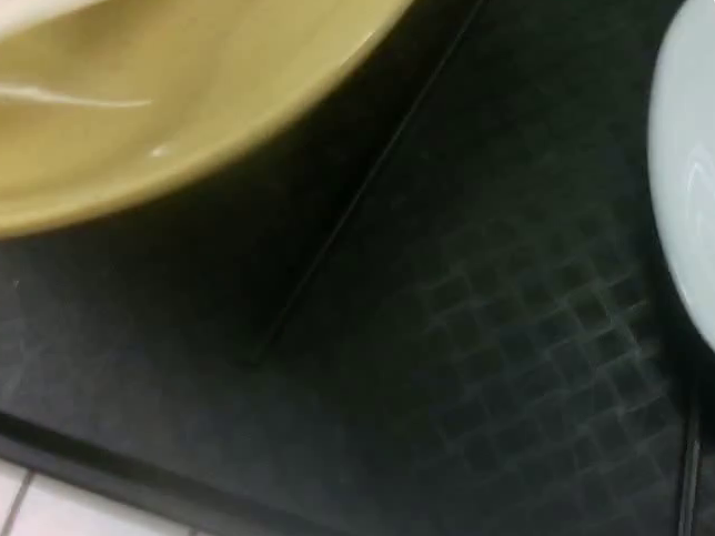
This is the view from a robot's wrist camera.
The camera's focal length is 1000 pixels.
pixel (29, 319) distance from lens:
29 cm
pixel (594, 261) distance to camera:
26 cm
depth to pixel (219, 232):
29 cm
